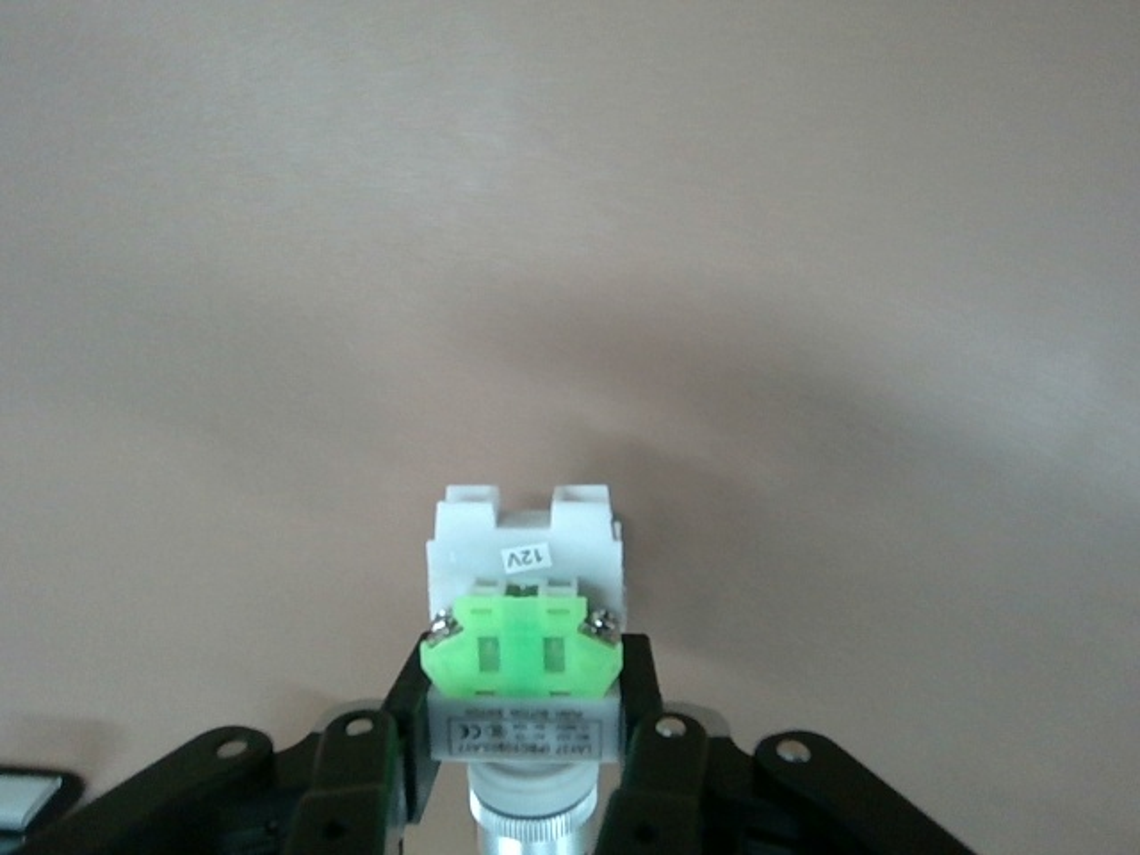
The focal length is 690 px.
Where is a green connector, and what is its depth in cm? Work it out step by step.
Location: (517, 645)
Opposite edges: (421, 644), (620, 644)
Apparent size = 620 - 421 = 199 px
Physical size ≈ 3.8 cm
Distance = focal length × physical size / apparent size = 690 × 3.8 / 199 = 13.2 cm
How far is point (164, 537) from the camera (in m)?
0.30
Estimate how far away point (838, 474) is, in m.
0.28
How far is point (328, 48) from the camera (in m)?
0.25
